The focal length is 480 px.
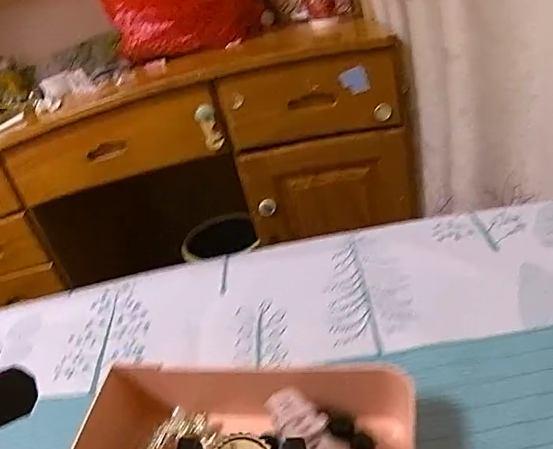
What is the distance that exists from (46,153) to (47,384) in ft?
2.338

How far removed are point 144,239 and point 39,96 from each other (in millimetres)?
558

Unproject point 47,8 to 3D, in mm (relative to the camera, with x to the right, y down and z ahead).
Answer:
(-661, -694, 1228)

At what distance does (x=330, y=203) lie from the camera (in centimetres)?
98.2

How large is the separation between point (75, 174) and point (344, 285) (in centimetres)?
76.9

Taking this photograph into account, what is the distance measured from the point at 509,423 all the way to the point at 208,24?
3.132ft

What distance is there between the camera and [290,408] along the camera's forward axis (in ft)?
0.684

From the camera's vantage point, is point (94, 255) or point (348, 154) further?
point (94, 255)

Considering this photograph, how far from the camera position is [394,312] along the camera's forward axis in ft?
1.055

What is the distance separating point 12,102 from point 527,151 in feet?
4.400

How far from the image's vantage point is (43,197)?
3.165 feet

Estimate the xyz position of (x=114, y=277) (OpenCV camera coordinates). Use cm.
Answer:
(-45.9, 14.0, 129.0)

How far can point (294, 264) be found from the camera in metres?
0.393

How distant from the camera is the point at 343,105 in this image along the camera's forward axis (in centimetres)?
87.7

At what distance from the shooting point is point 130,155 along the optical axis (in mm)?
926

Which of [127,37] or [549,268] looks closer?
[549,268]

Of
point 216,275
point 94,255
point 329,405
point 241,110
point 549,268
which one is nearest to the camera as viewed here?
point 329,405

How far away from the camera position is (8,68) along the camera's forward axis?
125.3 centimetres

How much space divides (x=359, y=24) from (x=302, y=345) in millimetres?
823

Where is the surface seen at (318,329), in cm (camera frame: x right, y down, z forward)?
(3.0, 7.2, 32.3)

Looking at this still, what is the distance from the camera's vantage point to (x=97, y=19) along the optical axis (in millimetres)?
1268

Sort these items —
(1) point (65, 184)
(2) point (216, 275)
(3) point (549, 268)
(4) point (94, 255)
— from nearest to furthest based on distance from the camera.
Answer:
(3) point (549, 268), (2) point (216, 275), (1) point (65, 184), (4) point (94, 255)

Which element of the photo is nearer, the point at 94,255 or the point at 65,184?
the point at 65,184
